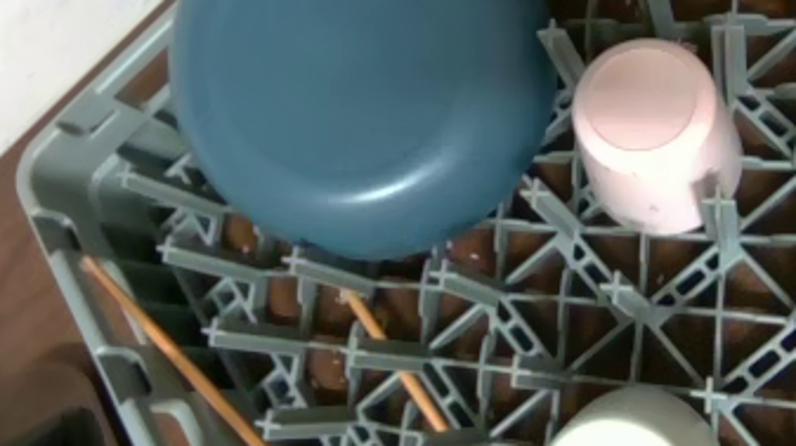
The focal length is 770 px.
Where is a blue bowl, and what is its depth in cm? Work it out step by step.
Pixel: (362, 71)
Opposite edges: (181, 9), (548, 116)
Span in the image = sqrt((548 - 181)**2 + (116 - 9)**2) = 382 px
Physical span ~ 18.3 cm
Distance from the camera = focal length * physical span / span in the image = 770 * 18.3 / 382 = 36.9 cm
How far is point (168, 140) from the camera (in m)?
0.470
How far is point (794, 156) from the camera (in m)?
0.360
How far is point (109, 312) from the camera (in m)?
0.398
